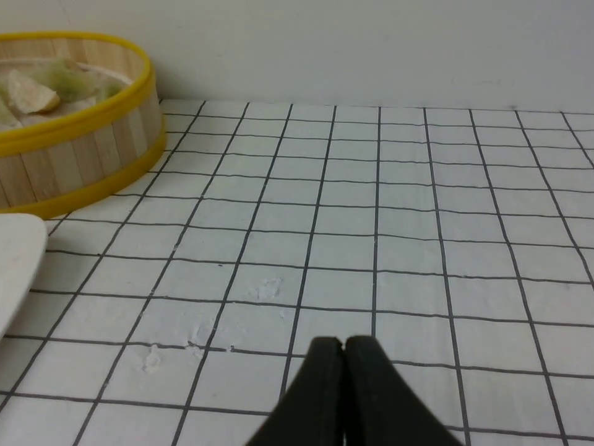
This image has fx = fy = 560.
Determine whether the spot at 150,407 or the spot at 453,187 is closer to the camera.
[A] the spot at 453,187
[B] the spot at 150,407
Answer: [B] the spot at 150,407
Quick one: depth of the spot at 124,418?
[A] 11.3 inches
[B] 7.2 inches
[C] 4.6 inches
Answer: [A] 11.3 inches
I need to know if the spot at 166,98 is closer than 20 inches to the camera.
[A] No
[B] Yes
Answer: [A] No
